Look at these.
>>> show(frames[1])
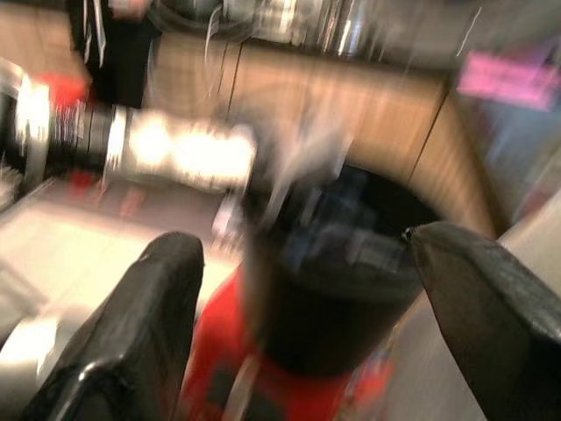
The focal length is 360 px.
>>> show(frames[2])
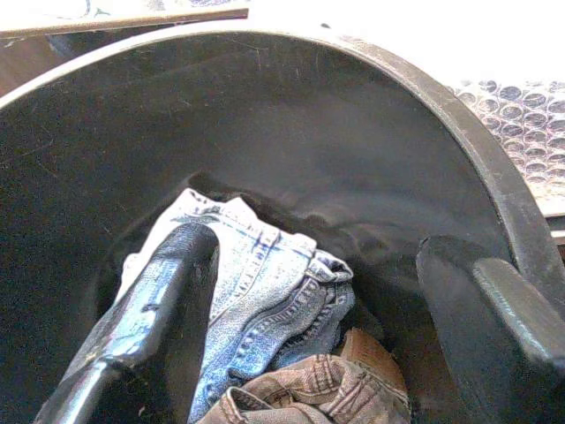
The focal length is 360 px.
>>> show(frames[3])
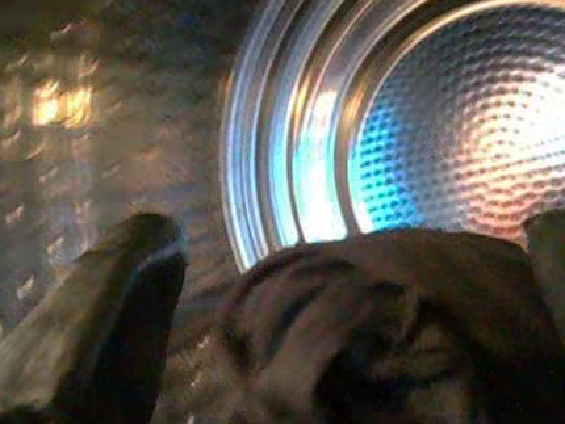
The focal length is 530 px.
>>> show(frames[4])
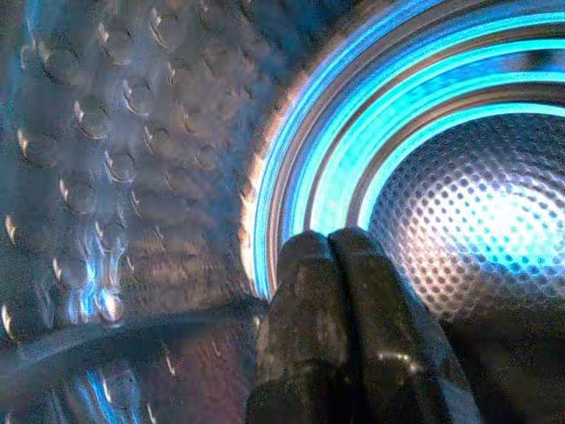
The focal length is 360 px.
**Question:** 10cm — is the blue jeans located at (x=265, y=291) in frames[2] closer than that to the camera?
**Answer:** no

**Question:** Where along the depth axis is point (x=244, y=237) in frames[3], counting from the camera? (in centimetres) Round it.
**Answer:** The depth at point (x=244, y=237) in frames[3] is 56cm.

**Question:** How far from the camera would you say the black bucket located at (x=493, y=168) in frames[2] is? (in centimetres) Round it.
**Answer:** The distance from the camera to the black bucket located at (x=493, y=168) in frames[2] comes out to 11cm.

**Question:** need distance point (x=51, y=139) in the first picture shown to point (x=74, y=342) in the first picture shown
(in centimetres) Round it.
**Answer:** Taking depth into account, point (x=51, y=139) in the first picture shown and point (x=74, y=342) in the first picture shown are 25cm apart.

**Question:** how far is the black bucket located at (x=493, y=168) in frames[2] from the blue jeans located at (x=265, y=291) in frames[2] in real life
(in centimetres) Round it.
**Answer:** The real-world distance between the blue jeans located at (x=265, y=291) in frames[2] and the black bucket located at (x=493, y=168) in frames[2] is approximately 24cm.

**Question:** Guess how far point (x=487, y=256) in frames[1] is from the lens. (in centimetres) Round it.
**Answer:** Measured from the camera, point (x=487, y=256) in frames[1] is 7cm away.

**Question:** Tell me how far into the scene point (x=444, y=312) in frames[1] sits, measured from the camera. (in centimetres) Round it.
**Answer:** The range from the camera to point (x=444, y=312) in frames[1] is 9cm.

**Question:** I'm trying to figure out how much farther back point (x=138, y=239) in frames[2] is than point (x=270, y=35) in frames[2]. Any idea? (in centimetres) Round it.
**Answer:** Relative to the camera, point (x=138, y=239) in frames[2] is deeper than point (x=270, y=35) in frames[2] by 16cm.

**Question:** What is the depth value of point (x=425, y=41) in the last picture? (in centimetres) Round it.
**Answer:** The depth at point (x=425, y=41) in the last picture is 43cm.

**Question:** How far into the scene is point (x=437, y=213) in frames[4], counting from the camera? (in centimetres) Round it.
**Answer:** Point (x=437, y=213) in frames[4] sits 45cm from the camera.

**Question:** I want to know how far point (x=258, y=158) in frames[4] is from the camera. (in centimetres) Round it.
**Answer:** From the lens, point (x=258, y=158) in frames[4] is about 49cm away.

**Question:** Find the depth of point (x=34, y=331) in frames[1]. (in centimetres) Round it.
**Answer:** The camera sees point (x=34, y=331) in frames[1] at a depth of 33cm.

